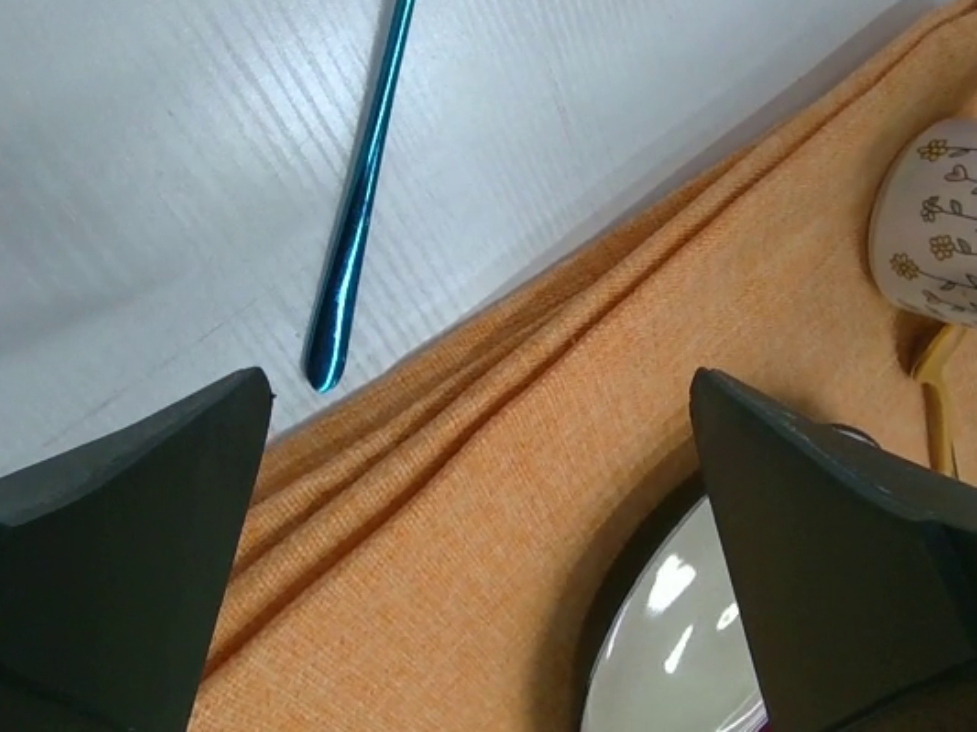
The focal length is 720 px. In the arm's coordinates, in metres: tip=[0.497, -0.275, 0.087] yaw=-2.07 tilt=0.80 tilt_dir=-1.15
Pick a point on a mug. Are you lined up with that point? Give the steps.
Mug: pixel (966, 241)
Where the gripper would land if lowered vertically: (359, 313)
Gap right in the picture: about 0.224 m
Gap up in the picture: about 0.006 m
Picture right, in the arm's axes = (cos(yaw), sin(yaw)) = (cos(-2.07), sin(-2.07)) = (-0.479, -0.878)
Picture up, in the arm's axes = (-sin(yaw), cos(yaw)) = (0.878, -0.479)
Move = gap right * picture right + gap up * picture up = 0.224 * (-0.479, -0.878) + 0.006 * (0.878, -0.479) = (-0.102, -0.200) m
Target = tip + move = (0.497, -0.275) + (-0.102, -0.200) = (0.395, -0.475) m
Distance to move = sqrt((-0.102)^2 + (-0.200)^2) = 0.225 m
Lined up (within 0.02 m)? 0.225 >= 0.02, so no
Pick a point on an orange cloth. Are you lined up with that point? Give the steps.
Orange cloth: pixel (437, 525)
Where the gripper would land if lowered vertically: (359, 313)
Gap right in the picture: about 0.015 m
Gap up in the picture: about -0.065 m
Picture right, in the arm's axes = (cos(yaw), sin(yaw)) = (cos(-2.07), sin(-2.07)) = (-0.479, -0.878)
Picture up, in the arm's axes = (-sin(yaw), cos(yaw)) = (0.878, -0.479)
Move = gap right * picture right + gap up * picture up = 0.015 * (-0.479, -0.878) + (-0.065) * (0.878, -0.479) = (-0.064, 0.018) m
Target = tip + move = (0.497, -0.275) + (-0.064, 0.018) = (0.433, -0.257) m
Distance to move = sqrt((-0.064)^2 + 0.018^2) = 0.066 m
Lined up (within 0.02 m)? 0.066 >= 0.02, so no
